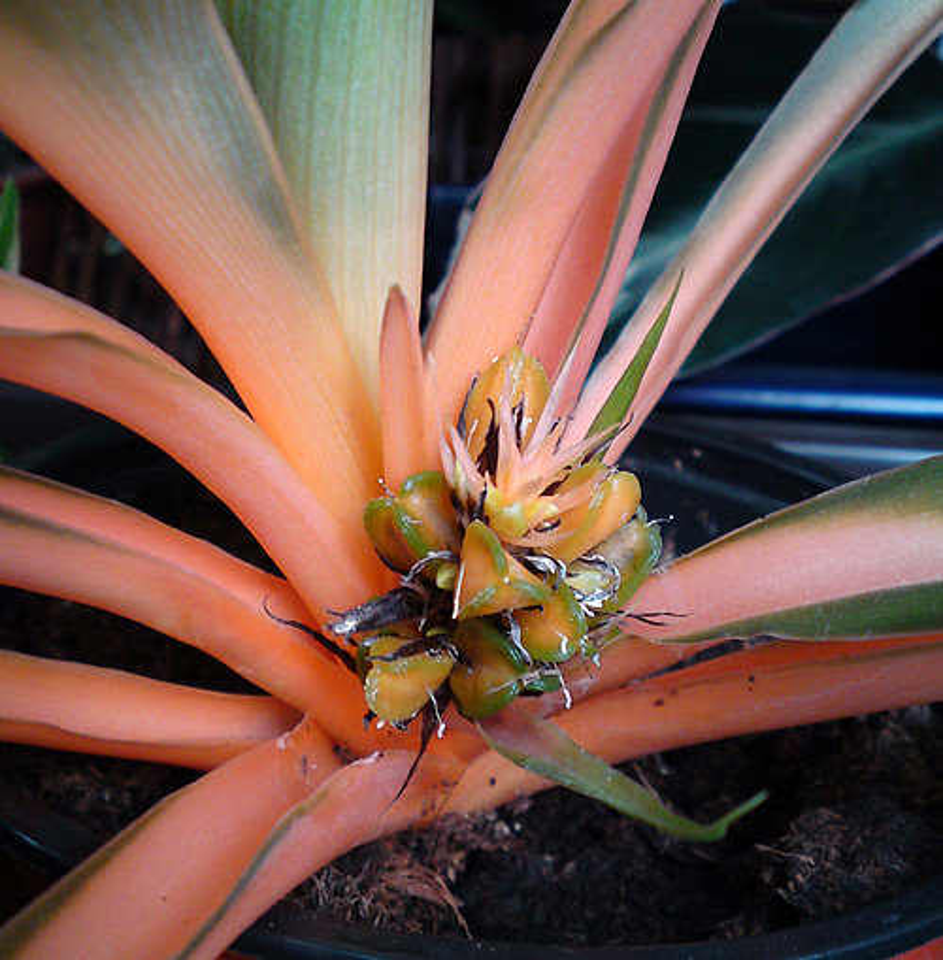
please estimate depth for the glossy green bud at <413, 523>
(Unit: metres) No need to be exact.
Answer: 0.19m
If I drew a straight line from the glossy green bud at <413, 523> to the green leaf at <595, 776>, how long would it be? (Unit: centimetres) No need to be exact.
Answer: 4cm
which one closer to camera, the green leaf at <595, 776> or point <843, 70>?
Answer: the green leaf at <595, 776>
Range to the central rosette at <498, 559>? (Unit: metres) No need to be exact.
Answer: 0.18m
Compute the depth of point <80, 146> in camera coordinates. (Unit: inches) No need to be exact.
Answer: 7in
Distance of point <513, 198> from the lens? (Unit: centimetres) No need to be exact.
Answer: 21cm
